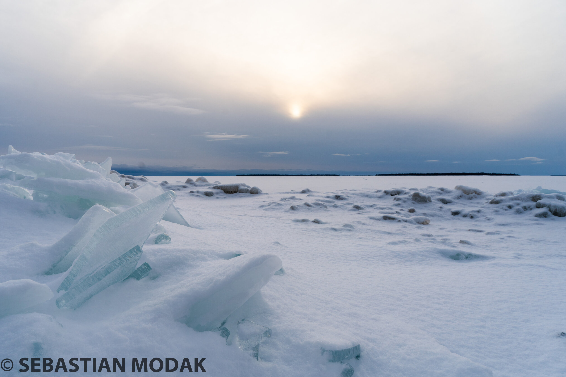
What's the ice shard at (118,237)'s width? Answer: approx. 0.29 m
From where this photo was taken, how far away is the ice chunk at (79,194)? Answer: approx. 2.92 m
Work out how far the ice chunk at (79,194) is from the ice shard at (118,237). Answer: approx. 1.31 m
